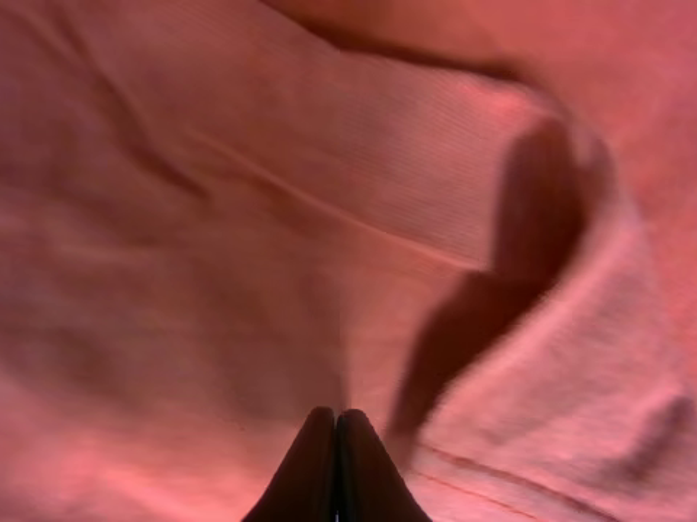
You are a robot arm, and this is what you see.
Estimate the distance that separates the spot at (559, 367) and the spot at (556, 81). (Unit: m) -> ~0.057 m
Give an estimate of the distance between the spot at (143, 64) and the spot at (32, 68). (Unit: m) -> ~0.022 m
Say the depth of the spot at (555, 126). (Unit: m) -> ~0.088 m
Taking 0.2 m as the threshold, is the spot at (32, 68) beyond it from the camera? -> Nope
How much distance lies between the spot at (516, 271) and the spot at (341, 36), point to point? (Unit: m) -> ~0.056 m
Estimate depth: the spot at (516, 271). (Unit: m) -> ~0.094 m
What is the distance between the camera and the spot at (559, 367)? (Unit: m) -> ~0.099 m
What's the distance from my viewpoint to the spot at (143, 64)? (Unit: m) -> ~0.087 m
